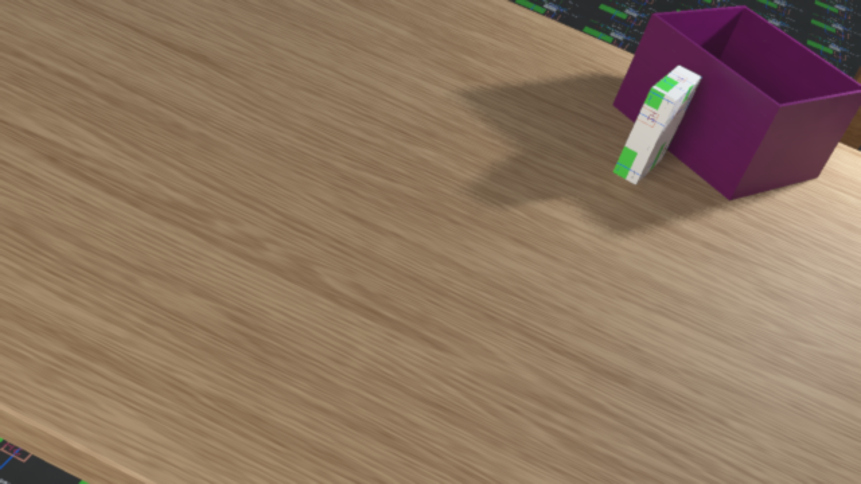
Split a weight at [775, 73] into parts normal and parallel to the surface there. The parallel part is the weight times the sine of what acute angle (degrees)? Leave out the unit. 90
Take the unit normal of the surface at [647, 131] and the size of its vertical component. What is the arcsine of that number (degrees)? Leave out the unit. 0
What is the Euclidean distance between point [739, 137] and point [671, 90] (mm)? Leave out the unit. 105
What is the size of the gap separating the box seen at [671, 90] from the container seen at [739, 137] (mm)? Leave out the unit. 22
